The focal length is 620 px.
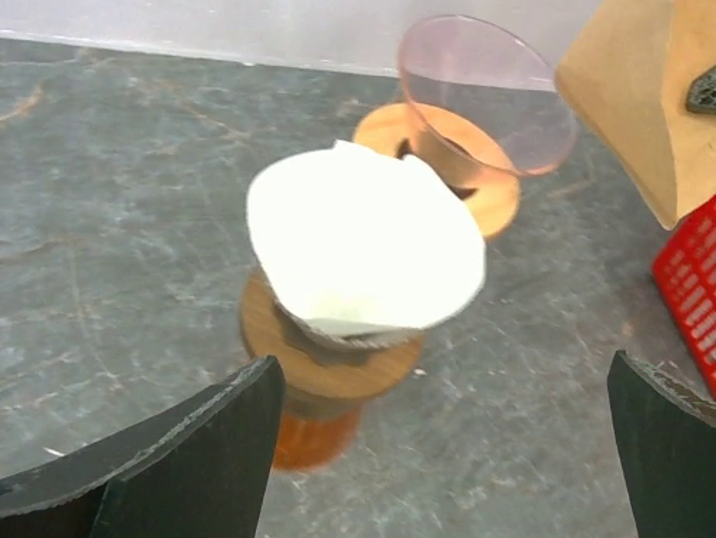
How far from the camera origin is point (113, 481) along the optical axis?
81 millimetres

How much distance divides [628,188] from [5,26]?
635mm

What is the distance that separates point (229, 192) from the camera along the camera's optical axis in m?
0.55

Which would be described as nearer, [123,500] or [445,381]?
[123,500]

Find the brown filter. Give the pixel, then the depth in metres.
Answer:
(682, 65), 0.245 metres

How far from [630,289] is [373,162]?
0.42 m

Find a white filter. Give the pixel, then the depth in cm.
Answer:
(360, 258), 26.6 cm

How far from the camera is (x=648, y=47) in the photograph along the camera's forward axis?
0.25m

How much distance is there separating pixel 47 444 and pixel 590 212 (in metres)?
0.54

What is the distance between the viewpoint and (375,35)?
658mm

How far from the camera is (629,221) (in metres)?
0.67

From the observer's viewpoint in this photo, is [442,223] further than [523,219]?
No

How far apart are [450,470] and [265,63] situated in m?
0.44

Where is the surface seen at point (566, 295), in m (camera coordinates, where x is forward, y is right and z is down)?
(0.578, 0.203, 0.025)

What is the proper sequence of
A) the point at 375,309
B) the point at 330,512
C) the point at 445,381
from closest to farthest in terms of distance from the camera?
the point at 375,309, the point at 330,512, the point at 445,381

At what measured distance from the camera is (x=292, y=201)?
0.28 m

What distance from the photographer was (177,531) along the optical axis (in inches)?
3.70

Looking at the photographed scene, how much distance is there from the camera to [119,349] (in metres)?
0.45

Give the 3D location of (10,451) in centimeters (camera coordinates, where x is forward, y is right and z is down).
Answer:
(39.8, -20.4, 10.9)
